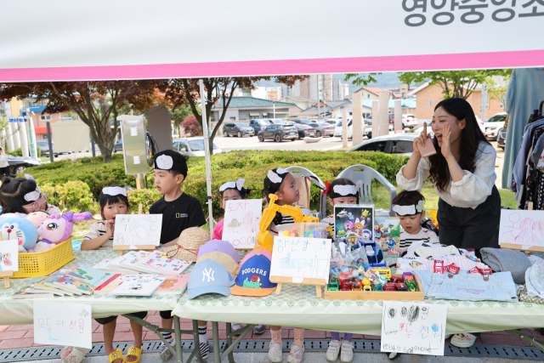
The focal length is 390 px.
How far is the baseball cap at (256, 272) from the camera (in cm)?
209.8
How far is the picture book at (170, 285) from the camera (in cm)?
220.3
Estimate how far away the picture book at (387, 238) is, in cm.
265.4
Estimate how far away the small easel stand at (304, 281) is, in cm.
199.5
